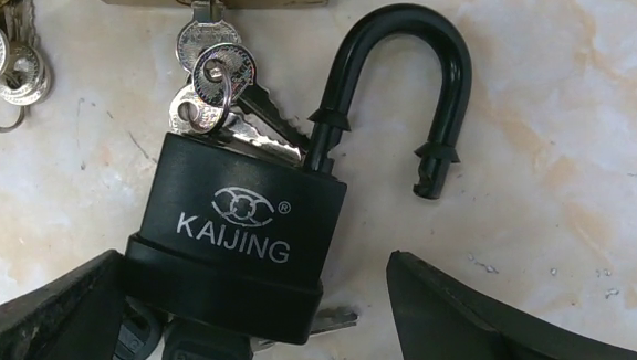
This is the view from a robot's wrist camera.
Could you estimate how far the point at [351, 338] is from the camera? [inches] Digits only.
6.2
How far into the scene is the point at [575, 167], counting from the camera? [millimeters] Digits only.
152
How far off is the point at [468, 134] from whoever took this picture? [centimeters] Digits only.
15.0
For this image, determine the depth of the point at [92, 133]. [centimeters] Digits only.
14.8
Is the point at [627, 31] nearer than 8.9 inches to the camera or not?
Yep
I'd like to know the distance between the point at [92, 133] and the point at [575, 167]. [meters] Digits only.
0.151
